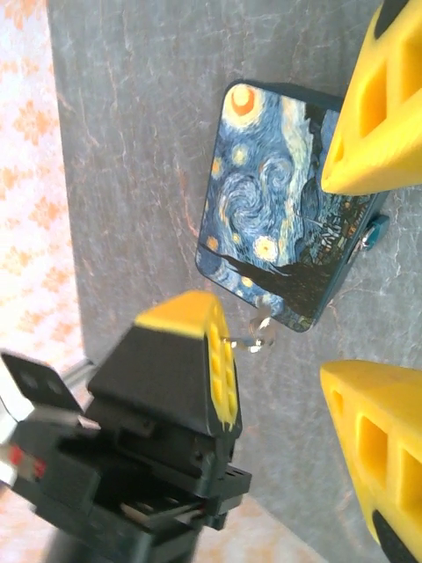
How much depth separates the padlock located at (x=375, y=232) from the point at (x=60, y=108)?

22.8 centimetres

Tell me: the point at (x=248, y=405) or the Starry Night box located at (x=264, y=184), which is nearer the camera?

the Starry Night box located at (x=264, y=184)

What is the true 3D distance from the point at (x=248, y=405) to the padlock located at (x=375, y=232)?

32.9 centimetres

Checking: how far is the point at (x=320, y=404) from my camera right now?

41.5 centimetres

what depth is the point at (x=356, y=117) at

7.1 centimetres

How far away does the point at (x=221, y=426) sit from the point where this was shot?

13.5 centimetres

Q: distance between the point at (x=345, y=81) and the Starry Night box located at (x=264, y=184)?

10.5 centimetres

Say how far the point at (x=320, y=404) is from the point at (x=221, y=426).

32.3 centimetres

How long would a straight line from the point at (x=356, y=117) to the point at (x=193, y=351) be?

10.0 centimetres

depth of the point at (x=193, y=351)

14.0 centimetres

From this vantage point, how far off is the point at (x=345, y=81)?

26.6 centimetres

